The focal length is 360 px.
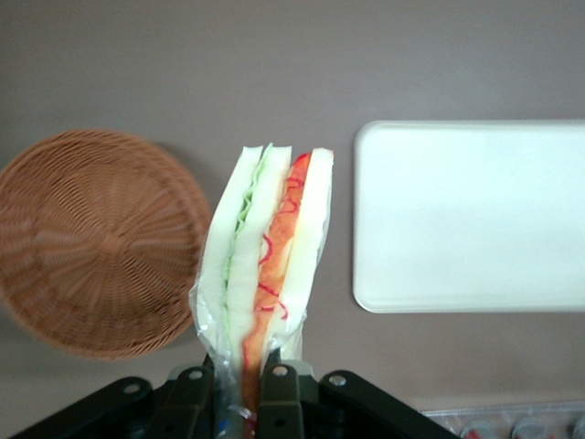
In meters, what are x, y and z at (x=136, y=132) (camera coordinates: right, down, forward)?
(-0.212, -0.123, 0.472)

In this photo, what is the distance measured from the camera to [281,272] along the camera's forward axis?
5.66 inches

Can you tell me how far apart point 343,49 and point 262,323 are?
434 millimetres

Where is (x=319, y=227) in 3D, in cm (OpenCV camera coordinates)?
(1.1, 0.1, 15.8)

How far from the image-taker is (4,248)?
1.469ft

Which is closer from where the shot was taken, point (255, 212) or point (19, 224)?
point (255, 212)

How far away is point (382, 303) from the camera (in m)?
0.51

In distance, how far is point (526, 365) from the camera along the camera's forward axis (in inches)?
21.26

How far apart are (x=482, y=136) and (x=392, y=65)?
15.8 cm

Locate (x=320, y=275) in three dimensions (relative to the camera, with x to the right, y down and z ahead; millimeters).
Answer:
(36, 74, 510)

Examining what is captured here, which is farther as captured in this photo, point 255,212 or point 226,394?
point 255,212

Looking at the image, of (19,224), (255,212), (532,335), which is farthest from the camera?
(532,335)

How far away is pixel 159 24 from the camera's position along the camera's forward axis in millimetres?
455

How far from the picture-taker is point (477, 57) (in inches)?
18.59

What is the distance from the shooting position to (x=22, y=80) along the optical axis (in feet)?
1.50

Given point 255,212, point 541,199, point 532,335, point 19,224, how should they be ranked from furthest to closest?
point 532,335 > point 541,199 > point 19,224 > point 255,212

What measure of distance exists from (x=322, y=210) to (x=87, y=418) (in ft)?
0.37

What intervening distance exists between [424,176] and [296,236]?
390 mm

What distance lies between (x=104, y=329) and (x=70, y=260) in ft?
0.34

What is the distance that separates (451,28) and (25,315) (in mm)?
668

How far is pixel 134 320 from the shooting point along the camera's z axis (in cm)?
49.3

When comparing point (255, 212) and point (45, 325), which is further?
point (45, 325)

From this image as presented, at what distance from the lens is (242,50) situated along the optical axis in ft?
1.52
